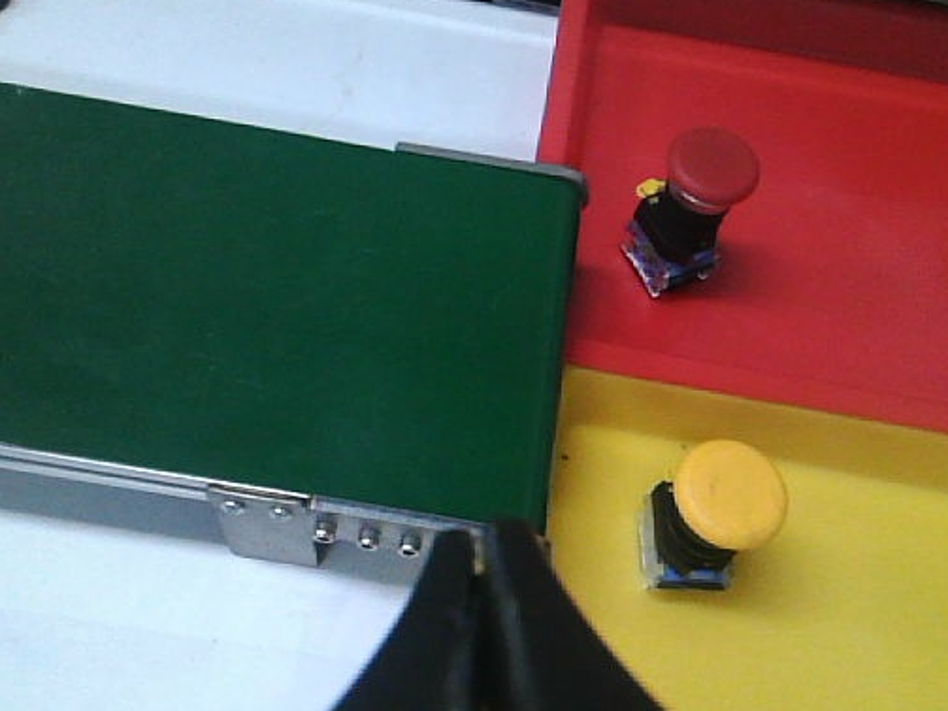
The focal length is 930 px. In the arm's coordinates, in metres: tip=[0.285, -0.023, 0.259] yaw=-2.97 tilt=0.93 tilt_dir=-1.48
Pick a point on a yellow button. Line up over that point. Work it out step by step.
Yellow button: at (730, 491)
Where the gripper would land: below the picture
Error right in the picture: about 0.098 m
Error up in the picture: about 0.091 m
Picture right, in the arm's axes = (cos(yaw), sin(yaw)) = (cos(-2.97), sin(-2.97)) = (-0.985, -0.171)
Picture up, in the arm's axes = (-sin(yaw), cos(yaw)) = (0.171, -0.985)
Move = error right * picture right + error up * picture up = 0.098 * (-0.985, -0.171) + 0.091 * (0.171, -0.985) = (-0.081, -0.106) m
Target = tip + move = (0.285, -0.023) + (-0.081, -0.106) = (0.204, -0.129) m
Length of the move = sqrt((-0.081)^2 + (-0.106)^2) = 0.133 m
Lined up already (within 0.02 m)? 0.133 >= 0.02, so no
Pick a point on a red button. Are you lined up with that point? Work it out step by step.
Red button: at (713, 161)
Where the gripper would land: below the picture
Error right in the picture: about 0.108 m
Error up in the picture: about 0.228 m
Picture right, in the arm's axes = (cos(yaw), sin(yaw)) = (cos(-2.97), sin(-2.97)) = (-0.985, -0.171)
Picture up, in the arm's axes = (-sin(yaw), cos(yaw)) = (0.171, -0.985)
Move = error right * picture right + error up * picture up = 0.108 * (-0.985, -0.171) + 0.228 * (0.171, -0.985) = (-0.067, -0.243) m
Target = tip + move = (0.285, -0.023) + (-0.067, -0.243) = (0.218, -0.266) m
Length of the move = sqrt((-0.067)^2 + (-0.243)^2) = 0.252 m
Lined up (within 0.02 m)? 0.252 >= 0.02, so no
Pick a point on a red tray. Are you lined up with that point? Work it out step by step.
Red tray: at (898, 281)
Where the gripper would land: below the picture
Error right in the picture: about 0.221 m
Error up in the picture: about 0.229 m
Picture right, in the arm's axes = (cos(yaw), sin(yaw)) = (cos(-2.97), sin(-2.97)) = (-0.985, -0.171)
Picture up, in the arm's axes = (-sin(yaw), cos(yaw)) = (0.171, -0.985)
Move = error right * picture right + error up * picture up = 0.221 * (-0.985, -0.171) + 0.229 * (0.171, -0.985) = (-0.179, -0.263) m
Target = tip + move = (0.285, -0.023) + (-0.179, -0.263) = (0.106, -0.286) m
Length of the move = sqrt((-0.179)^2 + (-0.263)^2) = 0.318 m
Lined up (within 0.02 m)? 0.318 >= 0.02, so no
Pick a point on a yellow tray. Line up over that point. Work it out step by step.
Yellow tray: at (884, 668)
Where the gripper would land: below the picture
Error right in the picture: about 0.174 m
Error up in the picture: about 0.052 m
Picture right, in the arm's axes = (cos(yaw), sin(yaw)) = (cos(-2.97), sin(-2.97)) = (-0.985, -0.171)
Picture up, in the arm's axes = (-sin(yaw), cos(yaw)) = (0.171, -0.985)
Move = error right * picture right + error up * picture up = 0.174 * (-0.985, -0.171) + 0.052 * (0.171, -0.985) = (-0.162, -0.081) m
Target = tip + move = (0.285, -0.023) + (-0.162, -0.081) = (0.123, -0.104) m
Length of the move = sqrt((-0.162)^2 + (-0.081)^2) = 0.181 m
Lined up already (within 0.02 m)? 0.181 >= 0.02, so no
